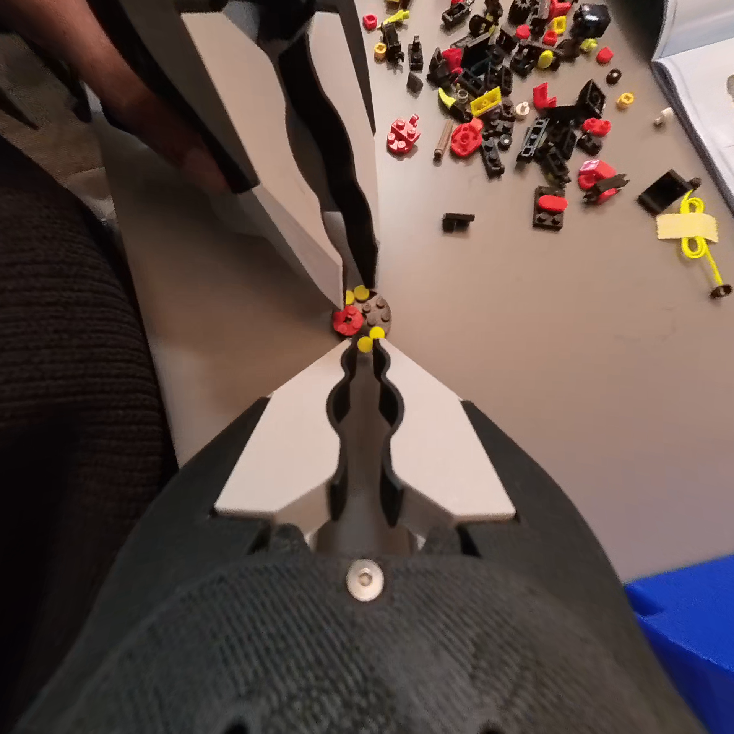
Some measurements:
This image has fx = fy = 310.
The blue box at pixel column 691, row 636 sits 11cm from the camera.
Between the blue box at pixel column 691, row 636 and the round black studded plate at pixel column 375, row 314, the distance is 17cm.
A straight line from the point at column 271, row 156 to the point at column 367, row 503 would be 15cm long.
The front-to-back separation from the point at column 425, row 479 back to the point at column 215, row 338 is 9cm.
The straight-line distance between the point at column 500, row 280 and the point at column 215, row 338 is 16cm.
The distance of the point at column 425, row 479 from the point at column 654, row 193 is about 23cm.
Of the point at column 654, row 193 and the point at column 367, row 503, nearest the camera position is the point at column 367, row 503.
